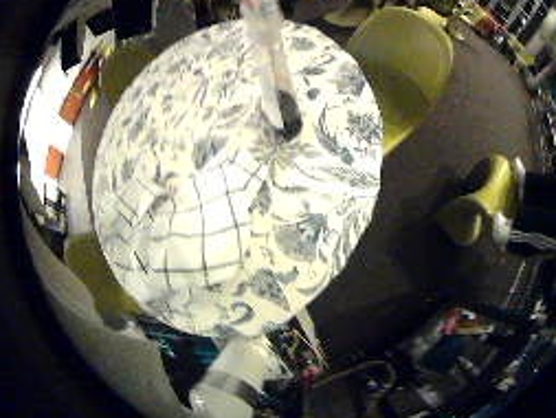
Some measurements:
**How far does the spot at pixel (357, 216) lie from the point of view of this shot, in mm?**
About 254mm.

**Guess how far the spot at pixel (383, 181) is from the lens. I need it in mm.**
About 1003mm.

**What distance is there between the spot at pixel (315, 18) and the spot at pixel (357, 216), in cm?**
About 259.0cm.

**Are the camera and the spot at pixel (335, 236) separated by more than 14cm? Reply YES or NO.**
YES.

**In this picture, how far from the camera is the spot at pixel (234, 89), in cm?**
About 32.3cm.

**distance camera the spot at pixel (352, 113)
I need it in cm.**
About 26.4cm.

